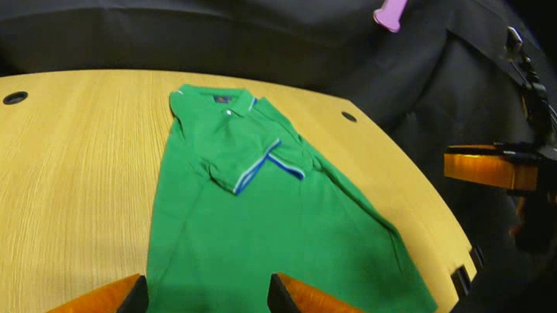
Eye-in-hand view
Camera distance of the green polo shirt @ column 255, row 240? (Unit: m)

0.245 m

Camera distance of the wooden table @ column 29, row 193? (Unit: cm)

16.5 cm

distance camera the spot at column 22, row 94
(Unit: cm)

28.0 cm

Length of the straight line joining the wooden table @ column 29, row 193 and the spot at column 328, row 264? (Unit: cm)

35.2 cm

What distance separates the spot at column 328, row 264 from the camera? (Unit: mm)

256 mm

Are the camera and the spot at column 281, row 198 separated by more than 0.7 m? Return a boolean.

false

